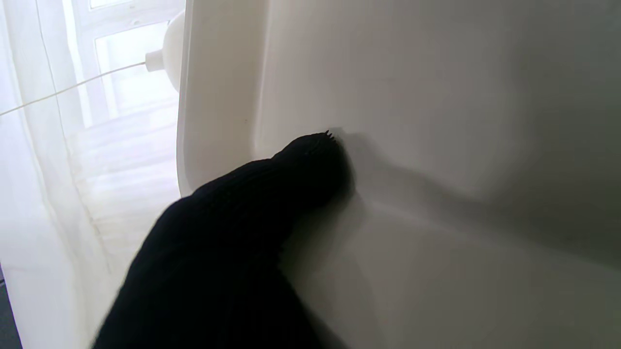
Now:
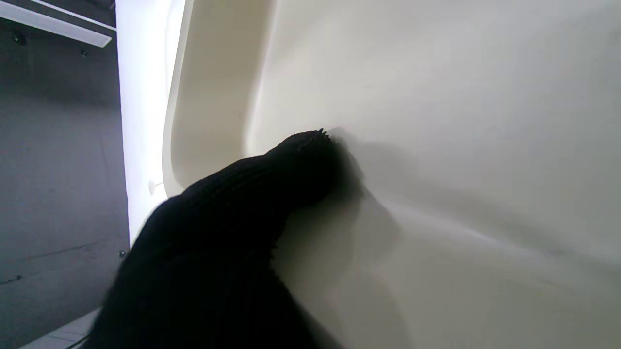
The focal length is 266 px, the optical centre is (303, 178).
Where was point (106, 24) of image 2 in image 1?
out of view
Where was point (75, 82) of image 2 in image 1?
out of view
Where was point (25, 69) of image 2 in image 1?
out of view
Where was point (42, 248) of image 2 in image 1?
out of view
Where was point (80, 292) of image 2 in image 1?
out of view
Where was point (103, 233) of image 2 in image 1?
out of view
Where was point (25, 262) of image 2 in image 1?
out of view
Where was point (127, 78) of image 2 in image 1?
out of view
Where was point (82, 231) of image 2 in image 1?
out of view
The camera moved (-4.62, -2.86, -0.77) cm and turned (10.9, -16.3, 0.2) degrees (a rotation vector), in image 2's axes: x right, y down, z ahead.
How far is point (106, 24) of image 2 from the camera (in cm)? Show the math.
In image 1: out of view, so can't triangulate
Depth by eye ~ 301.4 cm
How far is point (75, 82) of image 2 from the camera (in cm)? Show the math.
In image 1: out of view, so can't triangulate
Depth by eye ~ 276.3 cm
